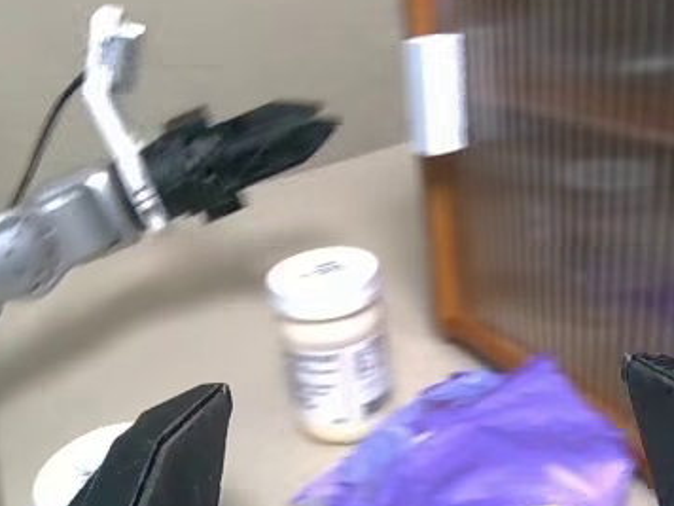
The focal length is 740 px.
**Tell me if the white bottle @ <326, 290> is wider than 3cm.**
yes

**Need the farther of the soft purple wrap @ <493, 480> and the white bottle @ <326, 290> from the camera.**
The farther one is the white bottle.

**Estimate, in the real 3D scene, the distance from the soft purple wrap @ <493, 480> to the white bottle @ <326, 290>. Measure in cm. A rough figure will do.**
14cm or so.

